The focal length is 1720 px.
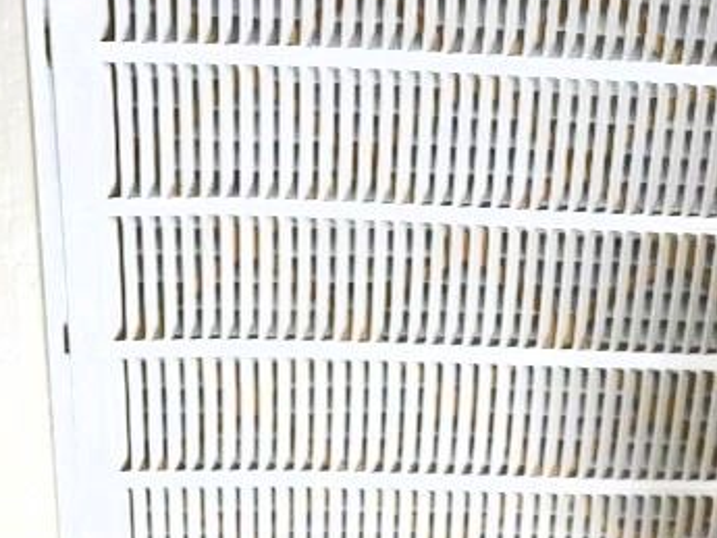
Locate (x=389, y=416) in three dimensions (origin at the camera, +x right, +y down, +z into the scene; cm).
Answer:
(3, 12, 143)

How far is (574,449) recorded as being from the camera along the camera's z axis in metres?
1.43

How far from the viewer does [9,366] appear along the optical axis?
143 centimetres

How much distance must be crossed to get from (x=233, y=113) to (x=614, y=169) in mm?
291

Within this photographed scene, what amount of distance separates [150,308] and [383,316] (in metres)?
0.18

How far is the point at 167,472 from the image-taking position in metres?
1.45

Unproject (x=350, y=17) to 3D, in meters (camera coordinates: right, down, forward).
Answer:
(-0.01, -0.18, 1.28)

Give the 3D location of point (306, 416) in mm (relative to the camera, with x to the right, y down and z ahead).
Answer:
(-42, 122, 1431)

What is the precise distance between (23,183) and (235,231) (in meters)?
0.16

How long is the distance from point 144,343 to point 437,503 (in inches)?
11.1

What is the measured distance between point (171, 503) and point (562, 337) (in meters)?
0.36

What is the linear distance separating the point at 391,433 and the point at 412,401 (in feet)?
0.12

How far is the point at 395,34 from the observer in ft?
4.21

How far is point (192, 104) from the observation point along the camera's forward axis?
1315 millimetres

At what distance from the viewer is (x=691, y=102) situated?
130 cm

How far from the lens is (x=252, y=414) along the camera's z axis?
1.43 meters

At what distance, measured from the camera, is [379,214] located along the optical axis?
4.39ft

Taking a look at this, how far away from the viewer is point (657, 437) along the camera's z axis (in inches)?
56.0
